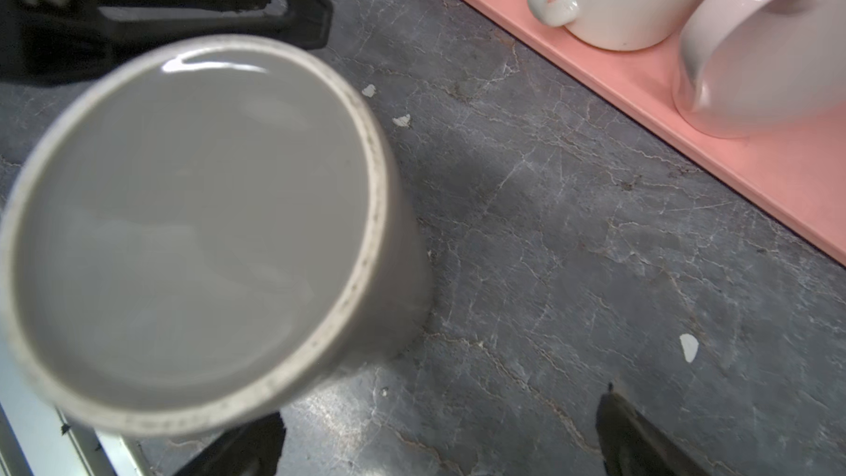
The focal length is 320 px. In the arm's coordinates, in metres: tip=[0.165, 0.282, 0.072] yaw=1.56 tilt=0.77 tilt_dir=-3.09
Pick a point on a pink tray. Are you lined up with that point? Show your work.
Pink tray: at (803, 169)
Spot straight below the gripper: (443, 387)
Error right in the picture ≈ 0.200 m
Error up in the picture ≈ 0.104 m
Picture right, in the arm's axes = (cos(yaw), sin(yaw)) = (cos(1.56), sin(1.56)) = (0.011, 1.000)
Picture up, in the arm's axes = (-sin(yaw), cos(yaw)) = (-1.000, 0.011)
Move = error right · picture right + error up · picture up = 0.200 · (0.011, 1.000) + 0.104 · (-1.000, 0.011) = (-0.102, 0.201) m
Target = tip + move = (0.165, 0.282) + (-0.102, 0.201) = (0.063, 0.483) m
Distance to move = √((-0.102)² + 0.201²) = 0.225 m
Lined up (within 0.02 m)? 0.225 ≥ 0.02, so no
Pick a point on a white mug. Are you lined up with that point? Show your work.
White mug: at (778, 38)
Spot straight below the gripper: (443, 387)
Error right in the picture ≈ 0.132 m
Error up in the picture ≈ 0.122 m
Picture right, in the arm's axes = (cos(yaw), sin(yaw)) = (cos(1.56), sin(1.56)) = (0.011, 1.000)
Picture up, in the arm's axes = (-sin(yaw), cos(yaw)) = (-1.000, 0.011)
Move = error right · picture right + error up · picture up = 0.132 · (0.011, 1.000) + 0.122 · (-1.000, 0.011) = (-0.121, 0.133) m
Target = tip + move = (0.165, 0.282) + (-0.121, 0.133) = (0.044, 0.415) m
Distance to move = √((-0.121)² + 0.133²) = 0.180 m
Lined up (within 0.02 m)? 0.180 ≥ 0.02, so no
